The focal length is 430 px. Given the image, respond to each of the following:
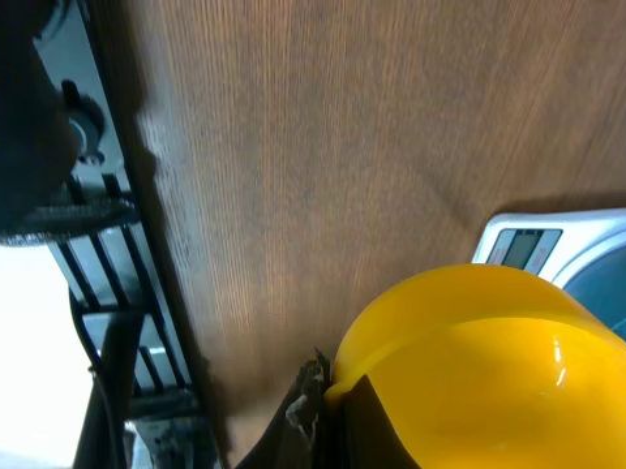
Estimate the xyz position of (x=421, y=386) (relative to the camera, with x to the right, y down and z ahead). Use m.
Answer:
(0.029, 0.041, 0.111)

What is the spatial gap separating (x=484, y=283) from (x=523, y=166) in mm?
261

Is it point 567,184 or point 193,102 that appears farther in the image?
point 567,184

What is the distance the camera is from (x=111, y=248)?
0.938 ft

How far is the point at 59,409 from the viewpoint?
1.459 ft

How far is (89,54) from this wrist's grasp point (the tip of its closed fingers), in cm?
18.4

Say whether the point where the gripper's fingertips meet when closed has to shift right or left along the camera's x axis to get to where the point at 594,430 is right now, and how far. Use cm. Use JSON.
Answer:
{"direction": "right", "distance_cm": 6.5}

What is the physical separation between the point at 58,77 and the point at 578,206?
38.0 cm

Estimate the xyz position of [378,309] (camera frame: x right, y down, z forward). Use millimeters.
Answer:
(15, 17, 96)

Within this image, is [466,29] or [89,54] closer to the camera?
[89,54]

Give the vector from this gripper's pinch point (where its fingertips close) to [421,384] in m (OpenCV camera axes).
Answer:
(0.024, 0.006, 0.016)

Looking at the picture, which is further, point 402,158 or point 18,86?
point 402,158

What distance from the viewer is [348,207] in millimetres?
315

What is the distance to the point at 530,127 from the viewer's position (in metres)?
0.287

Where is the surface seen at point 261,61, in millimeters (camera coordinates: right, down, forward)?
(-28, -95, 235)

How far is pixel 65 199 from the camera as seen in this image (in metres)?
0.255

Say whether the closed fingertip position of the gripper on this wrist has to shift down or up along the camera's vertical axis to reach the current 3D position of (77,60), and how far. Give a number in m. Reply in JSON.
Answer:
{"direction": "up", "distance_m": 0.112}

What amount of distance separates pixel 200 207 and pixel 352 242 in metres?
0.121

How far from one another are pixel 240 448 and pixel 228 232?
1.307ft

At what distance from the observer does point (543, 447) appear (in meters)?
0.106

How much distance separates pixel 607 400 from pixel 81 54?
23.2 cm

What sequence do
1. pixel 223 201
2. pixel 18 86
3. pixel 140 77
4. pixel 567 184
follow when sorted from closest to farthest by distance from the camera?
pixel 18 86 < pixel 140 77 < pixel 223 201 < pixel 567 184

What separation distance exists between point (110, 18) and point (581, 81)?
0.927ft

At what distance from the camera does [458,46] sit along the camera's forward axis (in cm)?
24.2

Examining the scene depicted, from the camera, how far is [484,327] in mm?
103

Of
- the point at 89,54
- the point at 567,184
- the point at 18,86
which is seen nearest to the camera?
the point at 18,86

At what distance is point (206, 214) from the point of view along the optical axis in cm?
30.2
